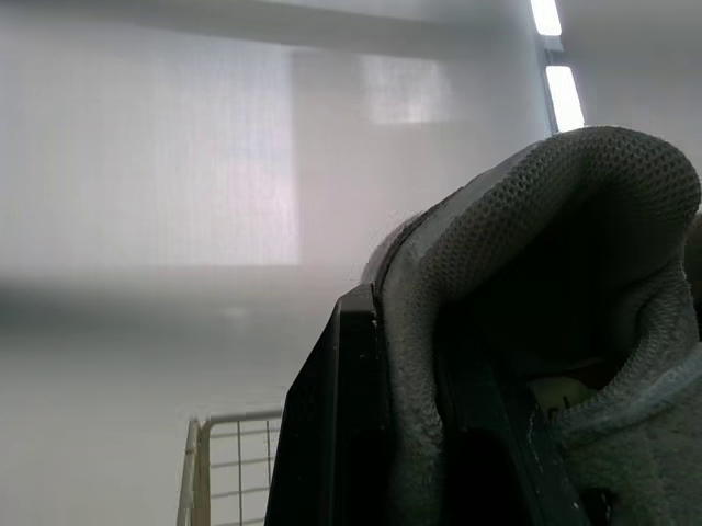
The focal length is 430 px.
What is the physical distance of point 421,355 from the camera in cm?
6.6

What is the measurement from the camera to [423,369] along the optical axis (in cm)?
6.5

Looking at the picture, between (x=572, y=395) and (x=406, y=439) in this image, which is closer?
(x=406, y=439)

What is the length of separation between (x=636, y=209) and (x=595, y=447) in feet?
0.128

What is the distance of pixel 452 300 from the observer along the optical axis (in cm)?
7.2

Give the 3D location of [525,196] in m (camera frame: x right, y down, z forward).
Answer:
(0.026, -0.010, 0.065)

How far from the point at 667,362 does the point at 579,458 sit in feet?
0.071

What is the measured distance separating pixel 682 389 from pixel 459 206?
0.046m

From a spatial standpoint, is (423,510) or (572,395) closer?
(423,510)

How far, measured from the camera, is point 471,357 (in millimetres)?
67

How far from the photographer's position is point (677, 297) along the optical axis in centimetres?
7.3

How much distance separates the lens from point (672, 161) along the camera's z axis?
0.066 meters

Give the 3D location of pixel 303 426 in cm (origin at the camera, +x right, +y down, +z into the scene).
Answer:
(-0.7, 2.3, 5.9)

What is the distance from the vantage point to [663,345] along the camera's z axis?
71mm

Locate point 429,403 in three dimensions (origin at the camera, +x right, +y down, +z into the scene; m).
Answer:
(0.011, 0.021, 0.062)

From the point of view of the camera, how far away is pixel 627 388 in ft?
0.228

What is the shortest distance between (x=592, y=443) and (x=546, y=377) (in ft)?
0.070

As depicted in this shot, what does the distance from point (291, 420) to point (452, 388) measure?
0.023 m

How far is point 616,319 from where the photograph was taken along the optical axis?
8.1 cm

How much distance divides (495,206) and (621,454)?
44 mm
